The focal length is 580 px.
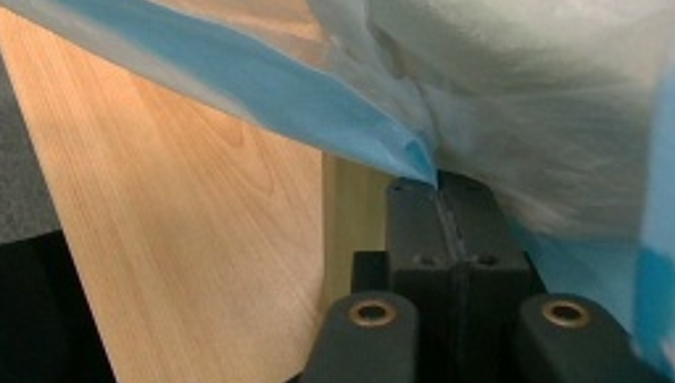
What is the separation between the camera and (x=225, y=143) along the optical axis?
0.333 metres

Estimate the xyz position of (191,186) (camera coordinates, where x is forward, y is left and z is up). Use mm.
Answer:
(311, 77, 3)

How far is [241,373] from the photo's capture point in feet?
0.808

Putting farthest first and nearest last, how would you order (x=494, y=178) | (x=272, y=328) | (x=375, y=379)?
(x=272, y=328), (x=494, y=178), (x=375, y=379)

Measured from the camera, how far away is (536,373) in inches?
2.53

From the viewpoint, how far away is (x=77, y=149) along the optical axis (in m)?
0.321

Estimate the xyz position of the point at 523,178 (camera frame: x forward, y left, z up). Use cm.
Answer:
(10.1, -3.4, 0.2)

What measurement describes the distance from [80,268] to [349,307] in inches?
9.32

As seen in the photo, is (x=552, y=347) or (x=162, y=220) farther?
(x=162, y=220)

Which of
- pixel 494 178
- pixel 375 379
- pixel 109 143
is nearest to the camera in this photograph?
pixel 375 379

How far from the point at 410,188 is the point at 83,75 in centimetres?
31.1

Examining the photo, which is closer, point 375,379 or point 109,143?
point 375,379

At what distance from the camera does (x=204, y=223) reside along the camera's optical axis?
29.5 cm

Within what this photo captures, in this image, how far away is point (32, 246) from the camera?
0.341 metres

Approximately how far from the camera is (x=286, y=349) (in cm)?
25.4

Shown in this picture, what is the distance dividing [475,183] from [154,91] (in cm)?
29.2

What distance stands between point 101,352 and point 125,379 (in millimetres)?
67

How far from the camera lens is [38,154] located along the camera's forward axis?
1.043ft

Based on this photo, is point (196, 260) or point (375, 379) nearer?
point (375, 379)

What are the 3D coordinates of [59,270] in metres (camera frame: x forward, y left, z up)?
(0.328, 0.152, -0.044)

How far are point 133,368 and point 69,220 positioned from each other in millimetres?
88

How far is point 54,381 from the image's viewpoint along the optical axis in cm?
29.1

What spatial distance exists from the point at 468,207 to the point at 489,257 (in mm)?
15
